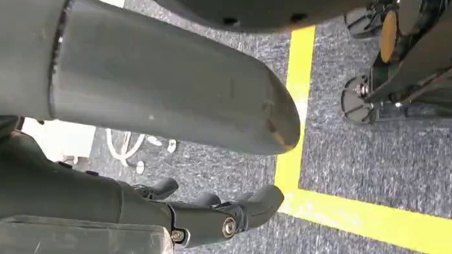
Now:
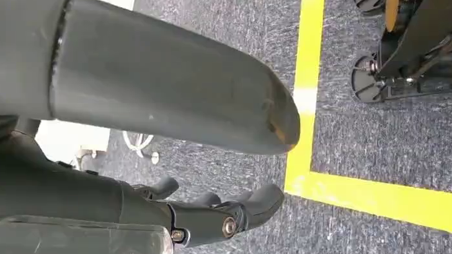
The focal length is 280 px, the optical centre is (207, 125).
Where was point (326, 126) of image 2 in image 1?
[315, 144]
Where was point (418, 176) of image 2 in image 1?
[403, 199]
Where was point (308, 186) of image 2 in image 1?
[296, 204]
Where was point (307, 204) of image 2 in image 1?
[295, 221]
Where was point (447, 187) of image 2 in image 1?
[432, 211]
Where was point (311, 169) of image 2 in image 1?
[299, 186]
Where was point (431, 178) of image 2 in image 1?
[416, 201]
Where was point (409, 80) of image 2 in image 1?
[398, 104]
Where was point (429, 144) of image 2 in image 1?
[415, 168]
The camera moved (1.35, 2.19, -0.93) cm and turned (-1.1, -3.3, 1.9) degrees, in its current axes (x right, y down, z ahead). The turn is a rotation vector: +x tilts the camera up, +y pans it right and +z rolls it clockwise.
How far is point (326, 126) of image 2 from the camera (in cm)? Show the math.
Same point in image 1: (315, 144)
Lens distortion: small
Corrected for the turn = (315, 144) rotated by (1.1, 3.3, -1.9) degrees = (334, 135)
Shift in y = 135 − 126 = 9 px, too small to triangulate
Depth by eye ≈ 64.2 cm
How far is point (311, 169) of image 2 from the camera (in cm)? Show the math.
Same point in image 1: (299, 186)
Lens distortion: small
Corrected for the turn = (299, 186) rotated by (1.1, 3.3, -1.9) degrees = (319, 178)
Shift in y = 178 − 169 = 9 px, too small to triangulate
Depth by eye ≈ 65.3 cm
